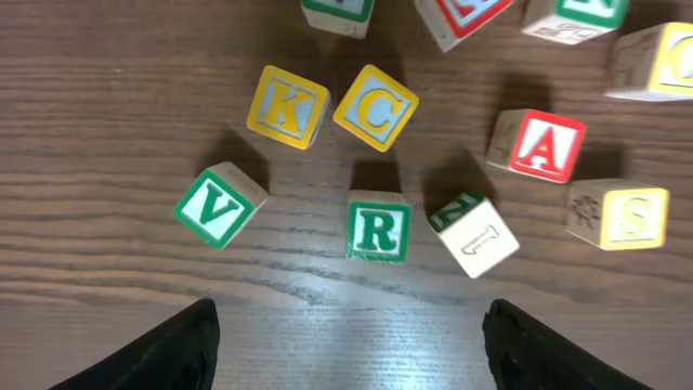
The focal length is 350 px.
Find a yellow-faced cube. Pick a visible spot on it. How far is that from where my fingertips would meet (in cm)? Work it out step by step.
Where the fingertips would meet: at (345, 320), depth: about 9.5 cm
Yellow-faced cube: at (292, 101), depth: about 15.8 cm
Ahead = object depth - fingertip depth = 15.8 - 9.5 = 6.3 cm
Right of the fingertips: about -2.4 cm
Down from the fingertips: about -7.6 cm
Straight-line distance = sqrt(ahead^2 + right^2 + down^2) = sqrt(6.3^2 + (-2.4)^2 + (-7.6)^2) = 10.2 cm
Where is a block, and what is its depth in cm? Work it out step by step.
Position in the image: (222, 200)
Edge pixels: (196, 233), (244, 173)
Span in the image = sqrt((244 - 196)^2 + (233 - 173)^2) = 77 px
Actual span: about 3.9 cm
Distance from the camera = focal length * actual span / span in the image = 350 * 3.9 / 77 = 17.7 cm
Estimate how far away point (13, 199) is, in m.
0.200
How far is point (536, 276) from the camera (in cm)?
20.7
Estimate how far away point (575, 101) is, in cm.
18.7
